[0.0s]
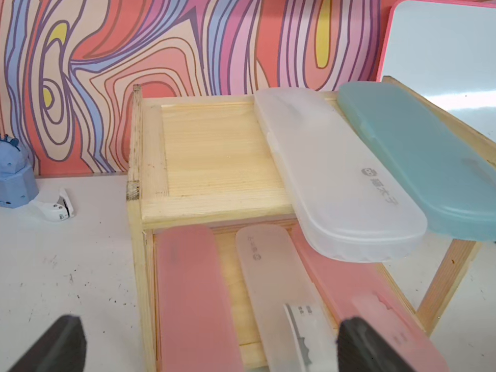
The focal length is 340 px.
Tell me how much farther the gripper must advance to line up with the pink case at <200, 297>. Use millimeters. 204 mm.
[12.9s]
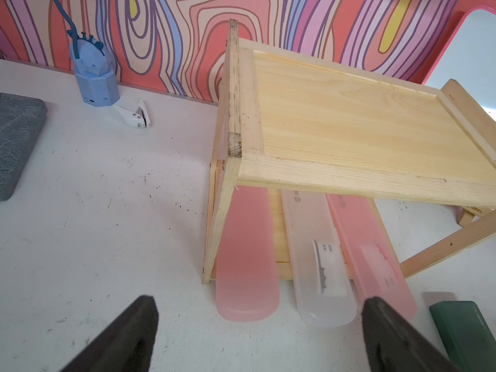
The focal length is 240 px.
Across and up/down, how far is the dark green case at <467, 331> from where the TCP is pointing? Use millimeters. Right by 293 mm and down by 254 mm.
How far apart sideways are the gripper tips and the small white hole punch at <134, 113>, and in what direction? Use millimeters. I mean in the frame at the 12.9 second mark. Left by 224 mm.
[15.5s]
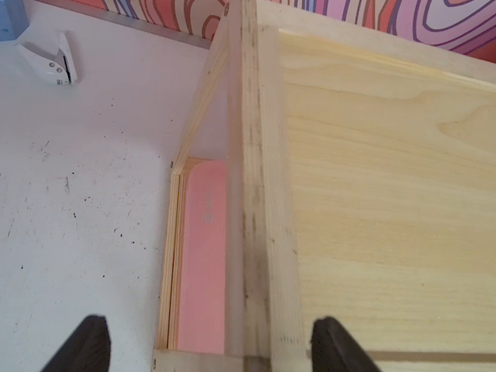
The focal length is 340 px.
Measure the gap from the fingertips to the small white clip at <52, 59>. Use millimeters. 373 mm.
